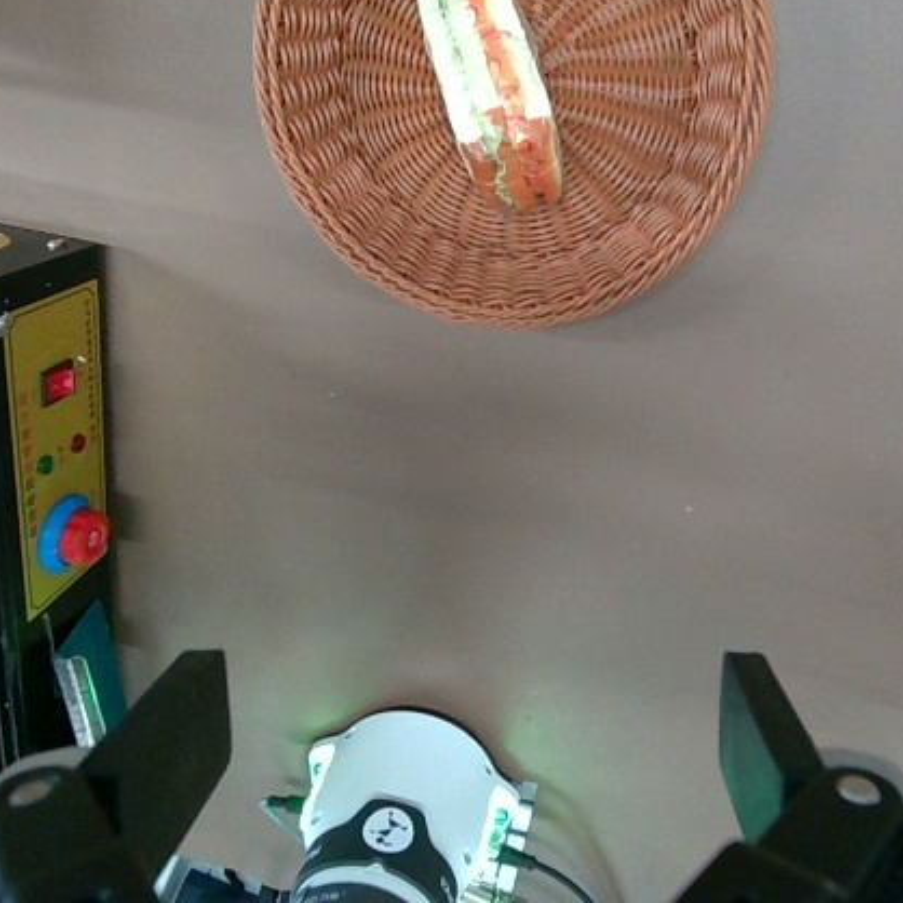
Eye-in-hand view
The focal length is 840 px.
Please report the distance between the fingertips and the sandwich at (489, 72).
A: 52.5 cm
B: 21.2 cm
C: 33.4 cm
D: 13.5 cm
C
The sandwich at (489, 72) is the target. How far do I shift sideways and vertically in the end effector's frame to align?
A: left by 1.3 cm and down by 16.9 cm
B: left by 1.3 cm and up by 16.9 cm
B
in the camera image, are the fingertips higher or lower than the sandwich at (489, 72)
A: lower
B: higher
A
